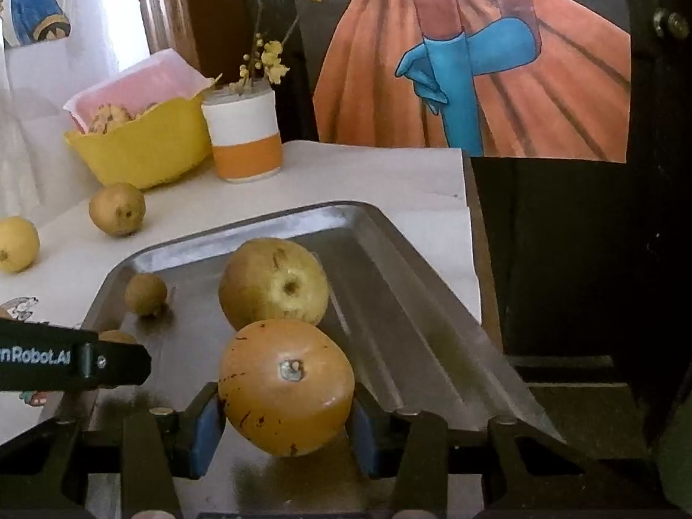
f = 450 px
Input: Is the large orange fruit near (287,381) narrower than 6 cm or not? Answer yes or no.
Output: Yes
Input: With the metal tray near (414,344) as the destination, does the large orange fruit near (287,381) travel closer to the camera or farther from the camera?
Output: farther
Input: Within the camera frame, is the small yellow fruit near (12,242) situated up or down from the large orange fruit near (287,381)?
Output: up
